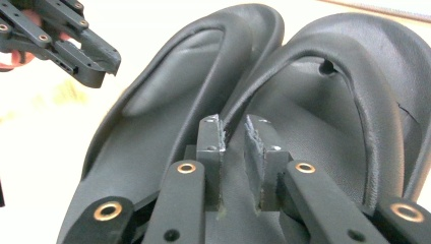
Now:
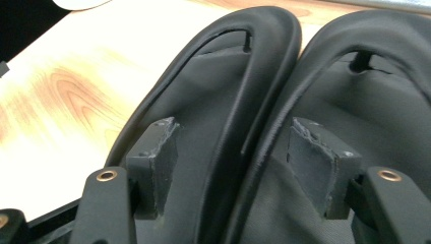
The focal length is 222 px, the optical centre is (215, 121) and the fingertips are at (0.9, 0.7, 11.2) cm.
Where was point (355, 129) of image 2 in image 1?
[312, 129]
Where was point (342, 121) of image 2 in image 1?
[303, 120]
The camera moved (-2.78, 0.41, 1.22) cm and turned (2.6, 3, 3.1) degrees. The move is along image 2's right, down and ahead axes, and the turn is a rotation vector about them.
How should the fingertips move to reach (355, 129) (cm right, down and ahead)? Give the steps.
Same point in image 1: (312, 129)
Lens distortion: small
Without the rotation = (312, 129) rotated by (-2.6, -3, -3.1) degrees = (299, 134)
Parallax in x = 299 - 355 = -56 px
Pixels from centre = 299 - 215 = 84 px
Depth = (focal length × move right - pixels from centre × move ahead) / parallax = (222 × (-2.78) - 84 × 1.22) / (-56) = (-617.16 - 102.48) / (-56) = -719.64 / (-56) = 12.9 cm
Right of the camera = (x - centre x) × depth / focal length = (355 - 215) × 12.9 / 222 = 8.1 cm
Down from the camera = (y - centre y) × depth / focal length = (129 - 121) × 12.9 / 222 = 0.5 cm
From the fingertips = (right, down, depth) - fingertips = (8.1, 0.5, 12.9) - (0.9, 0.7, 11.2) = (7.2, -0.2, 1.7) cm
If I closed now, would that point be between the fingertips? no
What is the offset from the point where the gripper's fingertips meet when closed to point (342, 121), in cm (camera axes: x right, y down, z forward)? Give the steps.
Same point in image 1: (303, 120)
Lens distortion: small
Without the rotation = (303, 120) rotated by (-2.6, -3, -3.1) degrees = (290, 126)
Parallax in x = 290 - 342 = -52 px
Pixels from centre = 290 - 215 = 75 px
Depth = (focal length × move right - pixels from centre × move ahead) / parallax = (222 × (-2.78) - 75 × 1.22) / (-52) = (-617.16 - 91.5) / (-52) = -708.66 / (-52) = 13.6 cm
Right of the camera = (x - centre x) × depth / focal length = (342 - 215) × 13.6 / 222 = 7.8 cm
Down from the camera = (y - centre y) × depth / focal length = (121 - 121) × 13.6 / 222 = 0.0 cm
From the fingertips = (right, down, depth) - fingertips = (7.8, 0.0, 13.6) - (0.9, 0.7, 11.2) = (6.9, -0.7, 2.4) cm
If I closed now, would that point be between the fingertips? no
